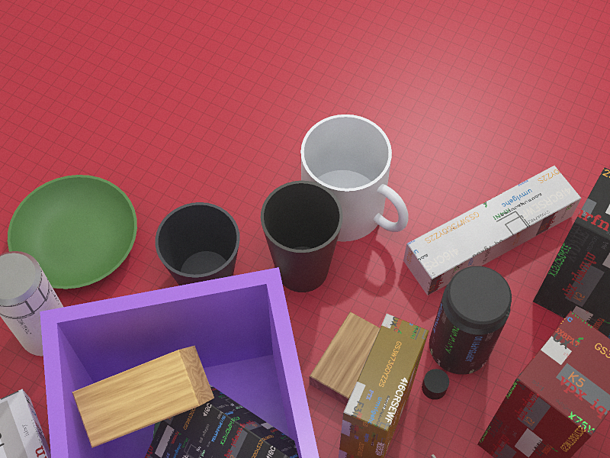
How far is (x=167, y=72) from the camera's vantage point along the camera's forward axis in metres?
1.10

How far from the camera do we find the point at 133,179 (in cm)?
103.0

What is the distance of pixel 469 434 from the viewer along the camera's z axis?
35.25 inches

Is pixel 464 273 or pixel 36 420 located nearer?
pixel 464 273

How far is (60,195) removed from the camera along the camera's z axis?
1.00m

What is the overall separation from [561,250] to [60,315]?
445 mm

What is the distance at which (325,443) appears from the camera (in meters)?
0.89

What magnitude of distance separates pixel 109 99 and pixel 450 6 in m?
0.42

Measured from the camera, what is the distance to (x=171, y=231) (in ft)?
3.06

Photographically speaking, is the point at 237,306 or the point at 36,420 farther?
the point at 36,420

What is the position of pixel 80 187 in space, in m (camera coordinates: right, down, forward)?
(-0.240, -0.045, 1.006)

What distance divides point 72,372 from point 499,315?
0.37 meters

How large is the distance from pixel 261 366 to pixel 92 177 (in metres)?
0.28

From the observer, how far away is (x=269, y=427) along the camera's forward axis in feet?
2.63

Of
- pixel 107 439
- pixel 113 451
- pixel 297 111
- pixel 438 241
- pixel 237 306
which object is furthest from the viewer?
pixel 297 111

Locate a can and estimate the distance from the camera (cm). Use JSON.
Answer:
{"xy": [25, 298], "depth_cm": 82.1}

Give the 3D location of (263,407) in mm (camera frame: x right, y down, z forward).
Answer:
(-40, 172, 906)

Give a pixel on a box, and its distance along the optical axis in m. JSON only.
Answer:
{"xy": [555, 397], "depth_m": 0.716}

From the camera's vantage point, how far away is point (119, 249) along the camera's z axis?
0.98 m
